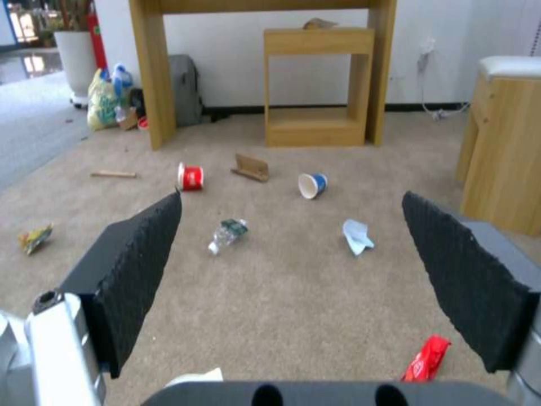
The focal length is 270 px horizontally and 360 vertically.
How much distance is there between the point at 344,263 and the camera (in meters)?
0.851

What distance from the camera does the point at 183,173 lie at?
1.196 metres

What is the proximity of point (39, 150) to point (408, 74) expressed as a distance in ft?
8.324

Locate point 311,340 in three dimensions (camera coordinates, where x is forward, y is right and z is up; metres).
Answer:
(0.654, 0.099, -0.254)

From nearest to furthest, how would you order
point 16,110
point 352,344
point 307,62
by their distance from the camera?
point 352,344 < point 307,62 < point 16,110

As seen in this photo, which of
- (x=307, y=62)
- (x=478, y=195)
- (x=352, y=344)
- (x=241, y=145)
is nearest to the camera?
(x=352, y=344)

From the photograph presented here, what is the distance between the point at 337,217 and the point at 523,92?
640 mm

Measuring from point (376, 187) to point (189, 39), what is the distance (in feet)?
5.138

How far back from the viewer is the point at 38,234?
92.7cm

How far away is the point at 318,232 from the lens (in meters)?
0.973

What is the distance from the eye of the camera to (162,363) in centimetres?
61.8

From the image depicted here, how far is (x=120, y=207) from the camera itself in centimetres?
113.8

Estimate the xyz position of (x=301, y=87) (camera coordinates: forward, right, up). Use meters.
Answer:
(2.056, 0.237, 0.645)

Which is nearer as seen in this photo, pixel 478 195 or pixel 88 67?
pixel 478 195

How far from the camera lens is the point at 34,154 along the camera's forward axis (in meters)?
1.601

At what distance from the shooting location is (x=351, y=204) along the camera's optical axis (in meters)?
1.110

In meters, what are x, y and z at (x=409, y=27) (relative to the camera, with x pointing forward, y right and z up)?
(1.923, 0.994, 0.929)

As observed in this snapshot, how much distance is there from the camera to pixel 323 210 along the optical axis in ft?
3.541

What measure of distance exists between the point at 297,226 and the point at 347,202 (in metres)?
0.253

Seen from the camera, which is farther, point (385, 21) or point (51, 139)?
point (51, 139)

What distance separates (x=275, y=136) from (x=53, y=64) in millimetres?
4948

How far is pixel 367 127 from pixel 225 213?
1011 mm

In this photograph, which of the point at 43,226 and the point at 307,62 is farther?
the point at 307,62
